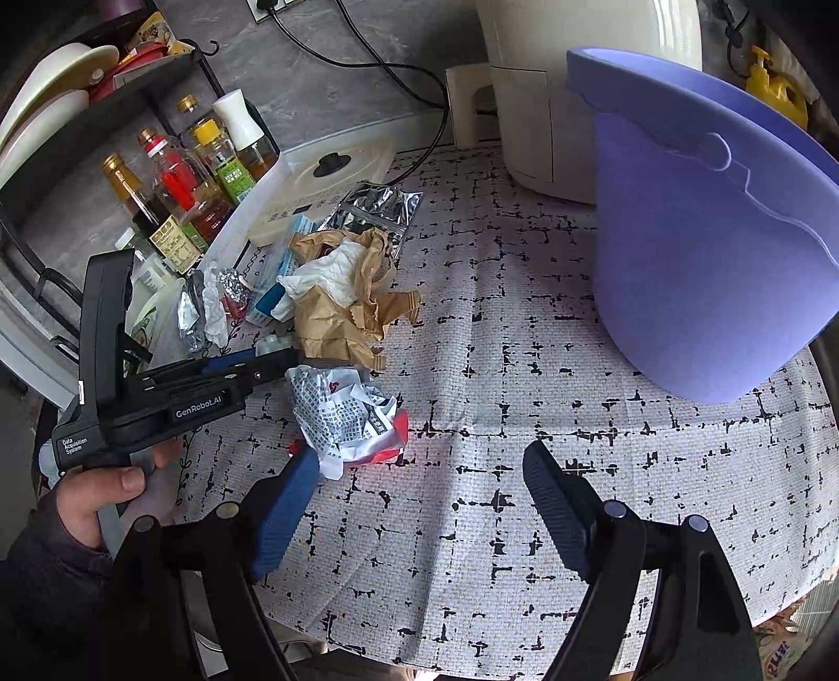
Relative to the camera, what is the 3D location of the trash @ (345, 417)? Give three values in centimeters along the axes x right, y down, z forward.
(-3.6, 2.8, 15.3)
